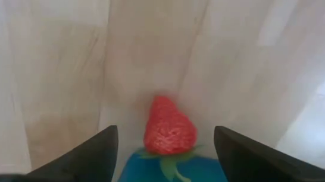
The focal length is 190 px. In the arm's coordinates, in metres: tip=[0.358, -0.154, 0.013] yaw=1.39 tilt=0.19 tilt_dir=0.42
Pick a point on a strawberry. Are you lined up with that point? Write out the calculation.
Strawberry: at (169, 131)
Going straight down, the gripper lands at: (160, 127)
Offset right in the picture ≈ 0.005 m
Offset up in the picture ≈ -0.002 m
Picture right, in the arm's axes = (cos(yaw), sin(yaw)) = (cos(1.39), sin(1.39)) = (0.180, 0.984)
Picture up, in the arm's axes = (-sin(yaw), cos(yaw)) = (-0.984, 0.180)
Move = offset right * picture right + offset up * picture up = 0.005 * (0.180, 0.984) + (-0.002) * (-0.984, 0.180) = (0.003, 0.005) m
Target = tip + move = (0.358, -0.154) + (0.003, 0.005) = (0.361, -0.149) m
Length of the move = sqrt(0.003^2 + 0.005^2) = 0.006 m
Lined up (within 0.02 m)? 0.006 < 0.02, so yes
